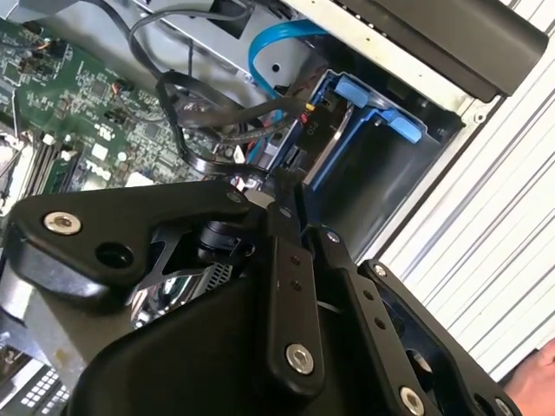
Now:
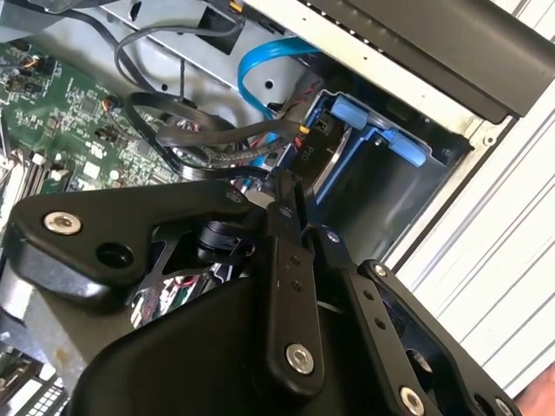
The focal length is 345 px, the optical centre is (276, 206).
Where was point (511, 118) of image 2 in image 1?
[499, 97]
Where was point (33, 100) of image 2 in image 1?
[44, 82]
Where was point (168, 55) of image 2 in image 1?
[177, 41]
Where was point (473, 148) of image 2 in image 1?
[464, 125]
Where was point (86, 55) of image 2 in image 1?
[96, 39]
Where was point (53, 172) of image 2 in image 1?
[63, 153]
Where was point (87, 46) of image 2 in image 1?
[97, 30]
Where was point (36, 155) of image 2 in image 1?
[47, 135]
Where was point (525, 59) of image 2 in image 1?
[513, 43]
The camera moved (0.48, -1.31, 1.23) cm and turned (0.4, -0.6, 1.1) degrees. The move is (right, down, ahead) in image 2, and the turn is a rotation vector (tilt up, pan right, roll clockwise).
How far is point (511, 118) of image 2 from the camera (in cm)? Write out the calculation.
Match in image 1: (499, 97)
Lens distortion: small
Without the rotation = (499, 97) rotated by (-0.4, 0.6, -1.1) degrees = (502, 95)
Shift in y = 95 − 118 = -23 px
Pixels from centre = 95 − 206 = -111 px
Depth = (focal length × move down − pixels from centre × move ahead) / shift = (345 × (-1.31) − (-111) × 1.23) / (-23) = (-451.95 − (-136.53)) / (-23) = -315.42 / (-23) = 13.7 cm
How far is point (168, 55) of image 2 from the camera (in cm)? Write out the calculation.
Match in image 1: (177, 41)
Lens distortion: small
Without the rotation = (177, 41) rotated by (-0.4, 0.6, -1.1) degrees = (178, 46)
Shift in x = 178 − 168 = 10 px
Pixels from centre = 178 − 276 = -98 px
Depth = (focal length × move right − pixels from centre × move ahead) / shift = (345 × 0.48 − (-98) × 1.23) / 10 = (165.6 − (-120.54)) / 10 = 286.14 / 10 = 28.6 cm
